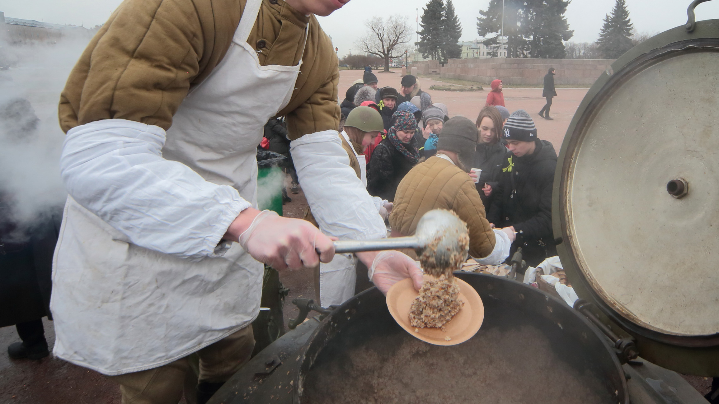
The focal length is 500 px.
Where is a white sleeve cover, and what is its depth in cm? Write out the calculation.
Position in the image: (146, 189)
Edge pixels: (64, 139), (225, 247)
Size in the image = √((225 - 64)² + (247 - 139)²) = 194 px
True size ≈ 31.3 cm
Depth = focal length · true size / size in the image = 500 · 31.3 / 194 = 80.7 cm
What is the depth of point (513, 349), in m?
1.236
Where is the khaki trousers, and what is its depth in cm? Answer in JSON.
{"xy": [180, 376], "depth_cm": 108.0}
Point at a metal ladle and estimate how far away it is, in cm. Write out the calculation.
Position in the image: (425, 240)
Edge pixels: (334, 248), (467, 235)
Size in the image = √((467 - 334)² + (248 - 235)²) = 134 px
True size ≈ 25.7 cm
Depth = focal length · true size / size in the image = 500 · 25.7 / 134 = 95.9 cm
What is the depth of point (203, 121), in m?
1.010
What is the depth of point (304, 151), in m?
1.256
